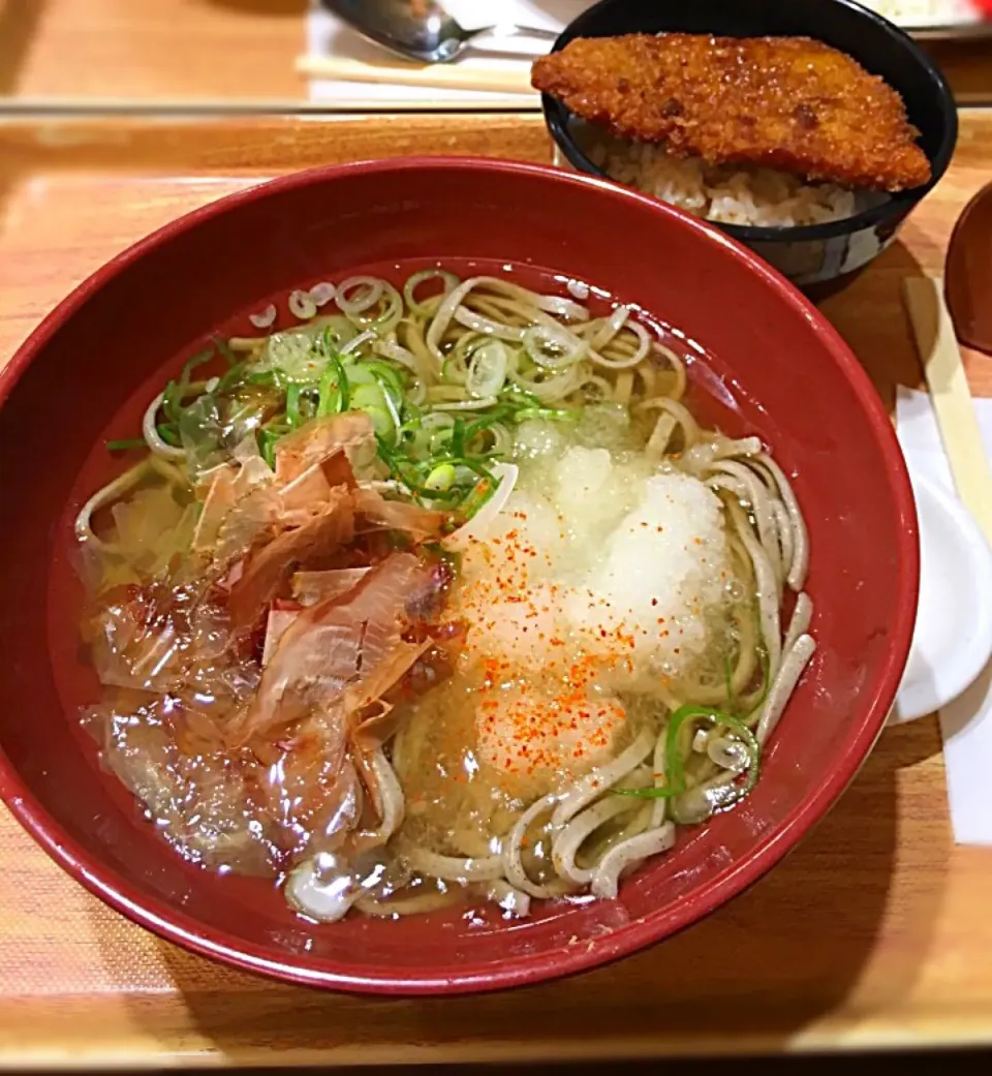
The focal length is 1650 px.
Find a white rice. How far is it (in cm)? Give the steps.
Location: (723, 186)
Endpoints: (588, 154), (853, 214)
Apparent size = sqrt((853 - 588)^2 + (214 - 154)^2) = 272 px
Actual size: about 7.9 cm
Distance = focal length * actual size / apparent size = 1650 * 7.9 / 272 = 47.9 cm
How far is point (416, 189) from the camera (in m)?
0.440
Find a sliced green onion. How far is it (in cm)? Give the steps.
Location: (679, 759)
Endpoints: (617, 793), (748, 728)
Apparent size = sqrt((748 - 617)^2 + (793 - 728)^2) = 146 px
Actual size: about 3.5 cm
Distance = focal length * actual size / apparent size = 1650 * 3.5 / 146 = 39.6 cm
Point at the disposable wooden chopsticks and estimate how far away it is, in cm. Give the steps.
Location: (419, 74)
Endpoints: (296, 66), (535, 89)
Apparent size = sqrt((535 - 296)^2 + (89 - 66)^2) = 240 px
Actual size: about 7.8 cm
Distance = focal length * actual size / apparent size = 1650 * 7.8 / 240 = 53.6 cm
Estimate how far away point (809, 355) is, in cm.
41.5
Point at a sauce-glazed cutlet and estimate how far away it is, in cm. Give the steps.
Location: (741, 104)
Endpoints: (535, 62), (925, 156)
Apparent size = sqrt((925 - 535)^2 + (156 - 62)^2) = 401 px
Actual size: about 11.4 cm
Distance = focal length * actual size / apparent size = 1650 * 11.4 / 401 = 46.9 cm
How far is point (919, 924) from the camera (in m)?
0.399
